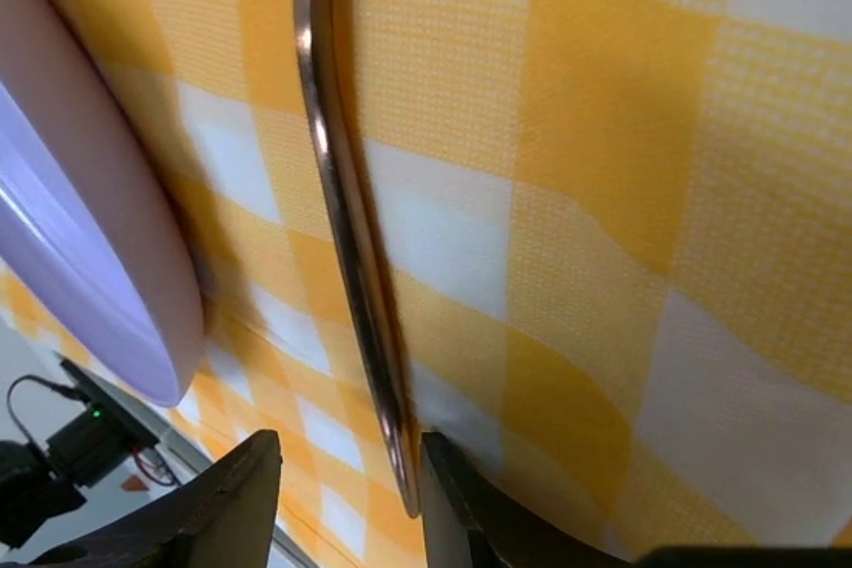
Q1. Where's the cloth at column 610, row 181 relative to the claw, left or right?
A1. It's right for the cloth at column 610, row 181.

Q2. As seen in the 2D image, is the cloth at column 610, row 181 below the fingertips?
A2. No.

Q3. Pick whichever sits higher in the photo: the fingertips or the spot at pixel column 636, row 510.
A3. The fingertips are higher in the photo.

